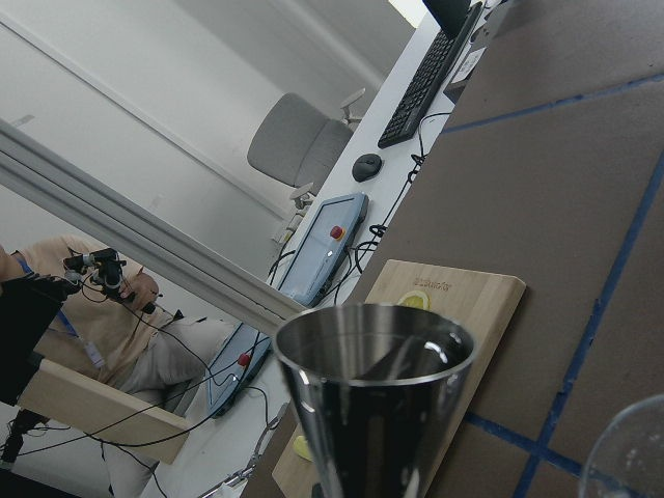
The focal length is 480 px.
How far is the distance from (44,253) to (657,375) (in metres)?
1.80

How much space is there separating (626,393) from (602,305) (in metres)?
0.08

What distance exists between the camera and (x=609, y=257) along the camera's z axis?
0.42m

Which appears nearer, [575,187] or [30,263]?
[575,187]

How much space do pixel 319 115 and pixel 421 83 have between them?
1.16 metres

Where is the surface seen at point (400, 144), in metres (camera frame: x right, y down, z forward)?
(0.168, -0.263, 1.187)

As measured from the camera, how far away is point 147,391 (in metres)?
1.62

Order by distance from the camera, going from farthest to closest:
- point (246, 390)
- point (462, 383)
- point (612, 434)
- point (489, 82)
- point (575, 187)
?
point (246, 390) > point (489, 82) > point (575, 187) > point (462, 383) > point (612, 434)

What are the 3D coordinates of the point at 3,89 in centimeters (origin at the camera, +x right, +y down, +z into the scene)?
(-147.3, -72.6, 214.6)

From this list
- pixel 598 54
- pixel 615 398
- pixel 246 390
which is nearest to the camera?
pixel 615 398

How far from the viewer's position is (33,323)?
1.09 meters

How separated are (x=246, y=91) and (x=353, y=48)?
0.62 meters

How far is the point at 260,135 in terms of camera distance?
7.204 feet

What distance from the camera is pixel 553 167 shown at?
1.779 feet

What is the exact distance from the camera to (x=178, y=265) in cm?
61.6

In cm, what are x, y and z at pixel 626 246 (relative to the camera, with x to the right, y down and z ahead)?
(25.3, -0.5, 41.5)

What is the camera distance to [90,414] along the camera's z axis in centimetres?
115.5

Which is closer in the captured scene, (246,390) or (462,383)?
(462,383)

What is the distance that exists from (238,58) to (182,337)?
5.624ft

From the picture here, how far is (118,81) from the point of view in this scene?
2.35 m

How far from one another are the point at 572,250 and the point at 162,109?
2377 mm

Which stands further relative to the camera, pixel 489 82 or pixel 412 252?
pixel 489 82

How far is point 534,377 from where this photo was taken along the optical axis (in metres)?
0.42
